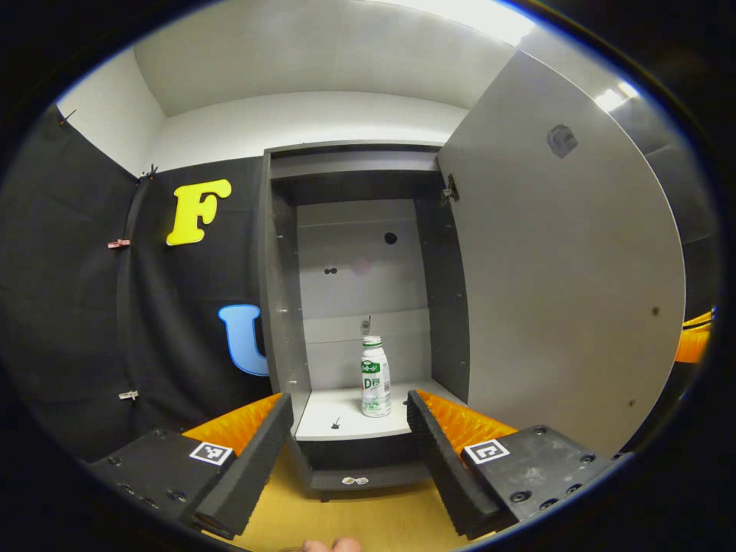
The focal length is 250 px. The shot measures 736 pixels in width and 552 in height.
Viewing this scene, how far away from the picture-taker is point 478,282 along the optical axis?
0.382 metres

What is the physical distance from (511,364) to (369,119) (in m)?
1.322

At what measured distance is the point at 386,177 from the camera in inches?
19.45

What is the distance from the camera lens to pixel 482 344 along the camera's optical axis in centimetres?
36.8

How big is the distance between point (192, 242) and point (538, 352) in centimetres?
105.0

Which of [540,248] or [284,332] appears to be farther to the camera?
[284,332]

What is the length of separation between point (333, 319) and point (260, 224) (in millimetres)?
365

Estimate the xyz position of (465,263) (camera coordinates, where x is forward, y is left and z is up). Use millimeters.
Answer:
(424, -180, 26)

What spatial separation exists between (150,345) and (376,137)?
145.9cm

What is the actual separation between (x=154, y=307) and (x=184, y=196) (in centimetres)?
53.7

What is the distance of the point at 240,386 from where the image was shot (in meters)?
0.706

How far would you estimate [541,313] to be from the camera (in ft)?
0.769

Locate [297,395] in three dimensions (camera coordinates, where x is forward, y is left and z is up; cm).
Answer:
(44.4, 14.3, -28.8)

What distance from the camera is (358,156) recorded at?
1.433 ft

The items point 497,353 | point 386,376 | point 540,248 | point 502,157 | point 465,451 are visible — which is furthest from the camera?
point 386,376

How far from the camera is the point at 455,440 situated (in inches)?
3.20

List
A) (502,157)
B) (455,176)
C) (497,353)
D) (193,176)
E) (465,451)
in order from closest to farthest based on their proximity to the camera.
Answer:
1. (465,451)
2. (502,157)
3. (497,353)
4. (455,176)
5. (193,176)

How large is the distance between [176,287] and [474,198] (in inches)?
38.20

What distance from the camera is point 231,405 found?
68.5cm

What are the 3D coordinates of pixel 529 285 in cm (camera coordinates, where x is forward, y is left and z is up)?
(25.7, -20.1, -1.3)

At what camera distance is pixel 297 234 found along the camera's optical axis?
672 millimetres

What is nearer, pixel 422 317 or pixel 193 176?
pixel 422 317
